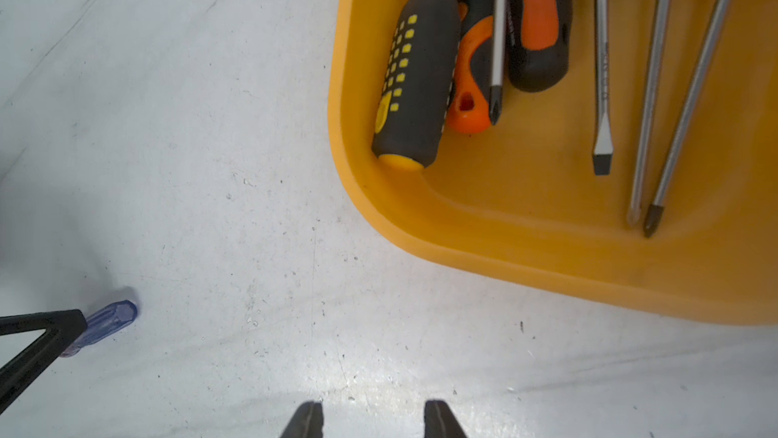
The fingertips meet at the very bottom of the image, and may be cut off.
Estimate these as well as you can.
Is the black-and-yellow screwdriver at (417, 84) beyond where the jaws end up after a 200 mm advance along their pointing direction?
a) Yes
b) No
b) No
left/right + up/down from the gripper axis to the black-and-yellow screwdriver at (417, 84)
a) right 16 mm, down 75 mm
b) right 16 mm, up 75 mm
b) right 16 mm, up 75 mm
